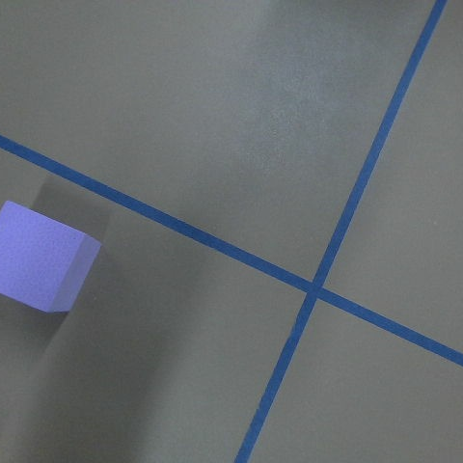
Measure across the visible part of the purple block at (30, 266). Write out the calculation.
Real span ≈ 6.0 cm
Edge pixels: (16, 299), (51, 219)
Span in the image = √((51 − 16)² + (299 − 219)²) = 87 px
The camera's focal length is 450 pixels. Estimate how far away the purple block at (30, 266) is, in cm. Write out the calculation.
Depth = focal length × real span ÷ span in the image = 450 × 6.0 ÷ 87 = 31.0 cm
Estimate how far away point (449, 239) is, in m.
0.410
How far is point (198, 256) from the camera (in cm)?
38.3
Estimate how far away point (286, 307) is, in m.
0.385
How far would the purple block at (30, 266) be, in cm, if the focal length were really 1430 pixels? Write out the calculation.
Depth = focal length × real span ÷ span in the image = 1430 × 6.0 ÷ 87 = 98.6 cm
